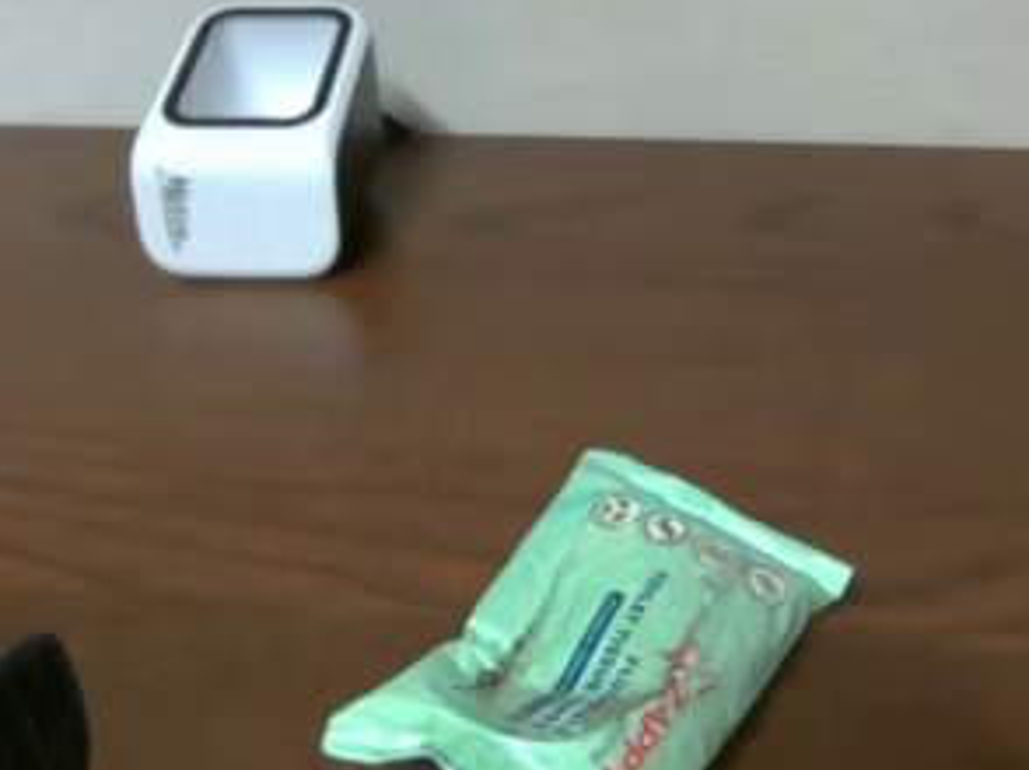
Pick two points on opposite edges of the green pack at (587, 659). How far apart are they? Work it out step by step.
Real size ~ 7.0 cm
Opposite edges: (486, 591), (718, 748)
Apparent size = sqrt((718 - 486)**2 + (748 - 591)**2) = 280 px
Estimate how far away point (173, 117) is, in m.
0.480
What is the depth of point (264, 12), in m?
0.529
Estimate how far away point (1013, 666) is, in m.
0.307
